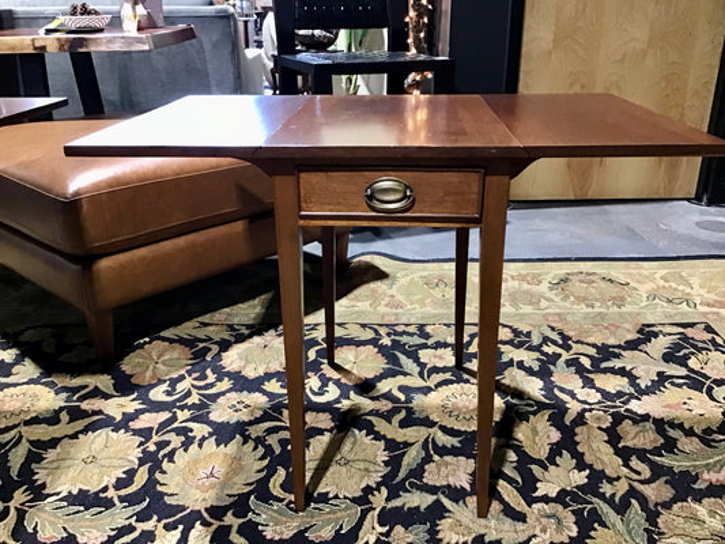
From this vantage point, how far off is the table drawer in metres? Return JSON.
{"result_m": 1.76}
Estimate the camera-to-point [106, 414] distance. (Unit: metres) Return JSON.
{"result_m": 2.33}
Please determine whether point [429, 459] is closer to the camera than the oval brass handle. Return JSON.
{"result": false}
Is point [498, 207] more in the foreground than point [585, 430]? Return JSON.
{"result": true}
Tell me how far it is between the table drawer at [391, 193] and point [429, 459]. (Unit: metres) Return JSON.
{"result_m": 0.66}
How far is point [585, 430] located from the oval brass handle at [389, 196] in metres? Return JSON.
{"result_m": 0.82}
